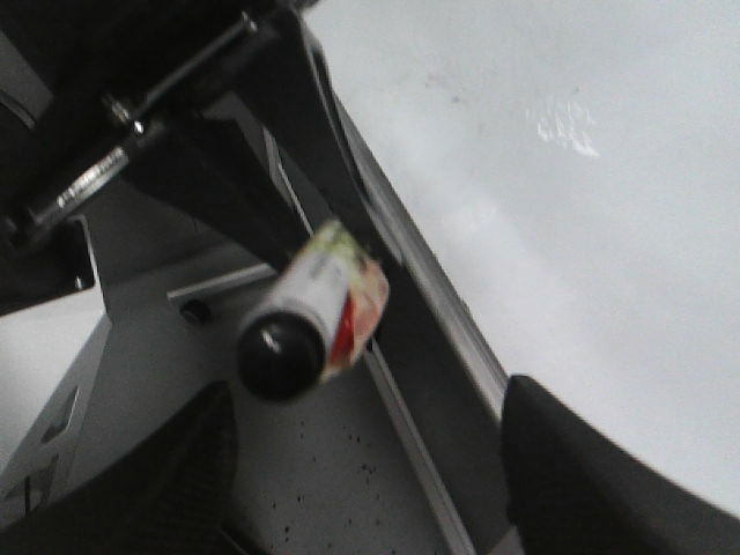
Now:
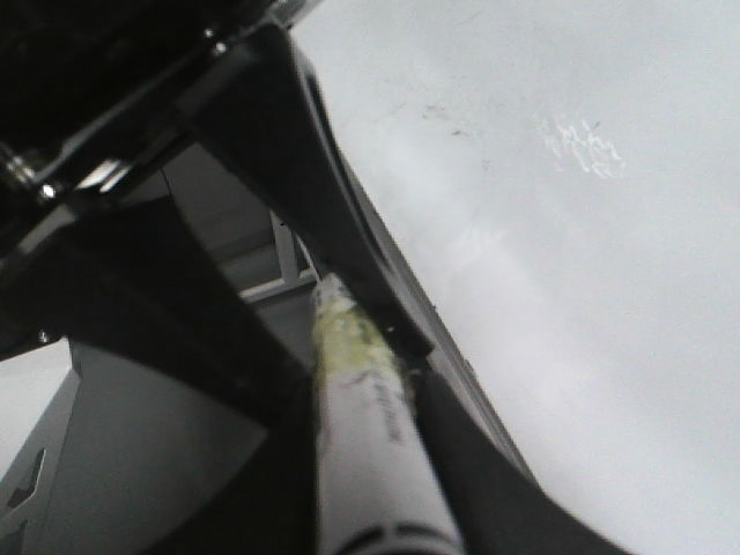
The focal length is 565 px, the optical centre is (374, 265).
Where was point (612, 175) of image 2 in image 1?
[590, 131]
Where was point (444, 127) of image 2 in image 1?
[444, 94]
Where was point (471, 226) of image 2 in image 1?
[467, 181]
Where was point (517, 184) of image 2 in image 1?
[508, 142]
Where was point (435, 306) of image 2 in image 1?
[435, 256]
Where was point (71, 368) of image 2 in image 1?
[103, 313]
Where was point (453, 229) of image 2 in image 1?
[451, 185]
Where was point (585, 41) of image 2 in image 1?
[569, 14]
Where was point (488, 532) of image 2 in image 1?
on the gripper
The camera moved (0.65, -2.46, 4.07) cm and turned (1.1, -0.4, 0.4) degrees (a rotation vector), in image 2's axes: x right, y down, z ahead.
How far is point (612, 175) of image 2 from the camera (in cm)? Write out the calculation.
In image 1: (590, 131)
Lens distortion: small
Without the rotation = (590, 131) rotated by (-1.1, 0.4, -0.4) degrees = (593, 141)
Shift in y = 141 - 175 = -34 px
Pixels from centre = 141 - 265 = -124 px
Depth = (focal length * move down - pixels from centre * move ahead) / shift = (565 * (-2.46) - (-124) * 4.07) / (-34) = (-1389.9 - (-504.68)) / (-34) = -885.22 / (-34) = 26.0 cm
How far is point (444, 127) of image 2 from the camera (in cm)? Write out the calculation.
In image 1: (444, 94)
Lens distortion: small
Without the rotation = (444, 94) rotated by (-1.1, 0.4, -0.4) degrees = (446, 105)
Shift in y = 105 - 127 = -22 px
Pixels from centre = 105 - 265 = -160 px
Depth = (focal length * move down - pixels from centre * move ahead) / shift = (565 * (-2.46) - (-160) * 4.07) / (-22) = (-1389.9 - (-651.2)) / (-22) = -738.7 / (-22) = 33.6 cm
